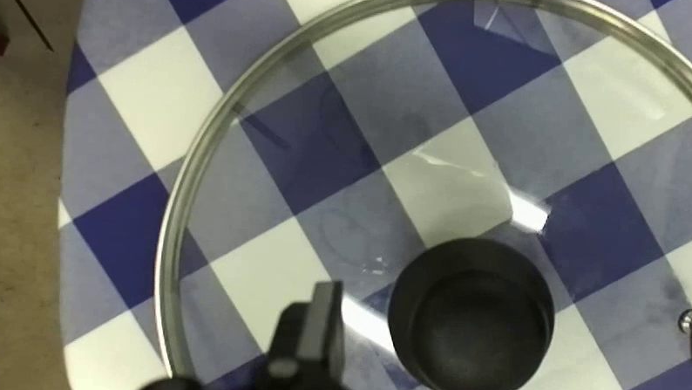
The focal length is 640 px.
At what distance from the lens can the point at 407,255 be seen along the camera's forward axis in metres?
0.261

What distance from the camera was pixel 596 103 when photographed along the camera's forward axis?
247 mm

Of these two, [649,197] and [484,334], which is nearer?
[484,334]

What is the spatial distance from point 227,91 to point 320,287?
0.137m

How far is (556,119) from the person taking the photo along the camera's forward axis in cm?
25.0

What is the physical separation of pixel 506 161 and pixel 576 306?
0.218 ft

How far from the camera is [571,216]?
0.252 m

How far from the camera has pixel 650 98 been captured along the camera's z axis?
9.64 inches

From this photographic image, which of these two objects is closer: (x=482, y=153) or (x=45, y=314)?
(x=482, y=153)

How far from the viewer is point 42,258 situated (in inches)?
42.21

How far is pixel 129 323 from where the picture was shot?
278 millimetres

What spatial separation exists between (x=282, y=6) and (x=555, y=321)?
0.168 meters

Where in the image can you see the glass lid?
(438,180)

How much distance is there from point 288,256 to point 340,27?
9.4 cm

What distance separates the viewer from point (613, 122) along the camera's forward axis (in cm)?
24.7

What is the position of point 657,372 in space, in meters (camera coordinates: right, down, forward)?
(0.129, 0.074, 0.253)

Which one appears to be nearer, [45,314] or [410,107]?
[410,107]

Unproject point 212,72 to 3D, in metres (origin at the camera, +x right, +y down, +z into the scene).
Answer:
(-0.053, -0.048, 0.264)
